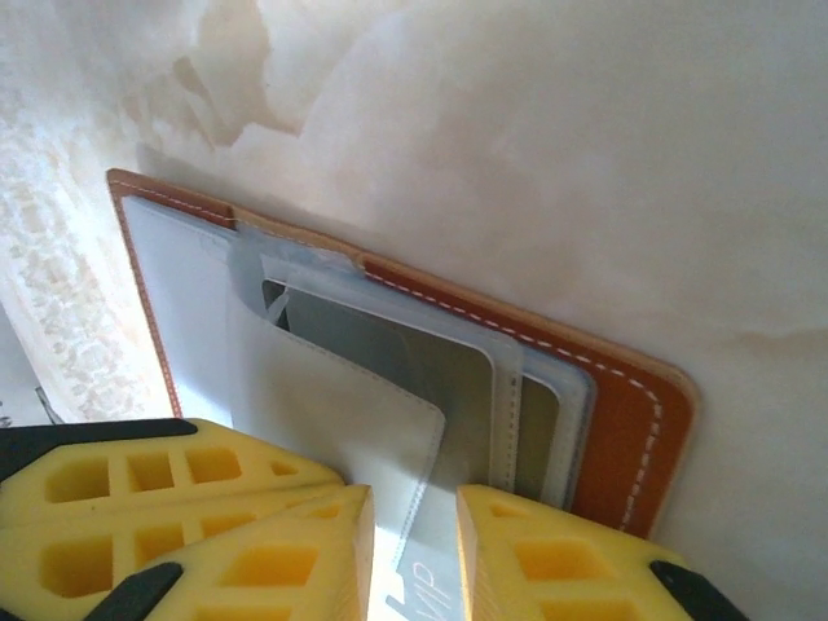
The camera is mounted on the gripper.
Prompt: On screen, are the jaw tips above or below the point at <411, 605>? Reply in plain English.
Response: The jaw tips appear above the point at <411, 605> in the photo.

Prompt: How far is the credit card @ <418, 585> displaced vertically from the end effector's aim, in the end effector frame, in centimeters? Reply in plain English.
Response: For the arm to point straight at the credit card @ <418, 585>, its up/down shift in the gripper's own frame is 3.5 cm down.

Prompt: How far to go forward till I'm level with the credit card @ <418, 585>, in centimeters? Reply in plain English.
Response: Along the gripper's pointing direction, the credit card @ <418, 585> lies ahead of the fingertips by 1.0 cm.

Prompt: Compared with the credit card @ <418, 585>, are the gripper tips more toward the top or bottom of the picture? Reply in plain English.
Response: The gripper tips are closer to the top edge than the credit card @ <418, 585>.

